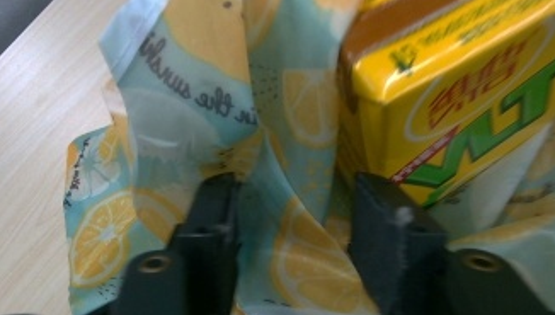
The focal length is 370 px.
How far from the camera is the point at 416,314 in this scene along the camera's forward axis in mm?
73

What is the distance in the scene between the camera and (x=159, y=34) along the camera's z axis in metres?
0.082

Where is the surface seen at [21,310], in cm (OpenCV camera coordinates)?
(-14.3, 8.5, 19.5)

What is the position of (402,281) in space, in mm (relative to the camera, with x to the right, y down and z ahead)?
(24, 24, 72)

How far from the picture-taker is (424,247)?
0.071 meters

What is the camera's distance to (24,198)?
0.232 meters

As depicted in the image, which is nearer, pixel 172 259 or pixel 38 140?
pixel 172 259

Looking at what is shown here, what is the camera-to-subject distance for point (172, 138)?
0.293 feet

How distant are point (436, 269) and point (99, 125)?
0.232 metres

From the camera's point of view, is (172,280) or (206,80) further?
(206,80)

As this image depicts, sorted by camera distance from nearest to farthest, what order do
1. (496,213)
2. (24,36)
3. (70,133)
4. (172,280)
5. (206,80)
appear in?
(172,280)
(206,80)
(496,213)
(70,133)
(24,36)

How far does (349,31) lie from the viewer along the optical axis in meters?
0.104

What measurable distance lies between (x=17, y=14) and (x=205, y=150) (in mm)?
1985

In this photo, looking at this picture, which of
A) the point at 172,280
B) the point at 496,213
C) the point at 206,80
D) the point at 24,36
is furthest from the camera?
the point at 24,36

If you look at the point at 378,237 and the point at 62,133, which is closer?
the point at 378,237

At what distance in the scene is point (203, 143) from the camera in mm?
90

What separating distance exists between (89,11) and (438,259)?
0.330m

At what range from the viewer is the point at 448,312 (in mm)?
61

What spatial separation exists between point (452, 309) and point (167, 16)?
0.261 ft

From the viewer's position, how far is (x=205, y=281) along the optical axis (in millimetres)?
72

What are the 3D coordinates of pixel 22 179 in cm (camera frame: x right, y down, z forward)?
(-17.0, 1.5, 24.0)
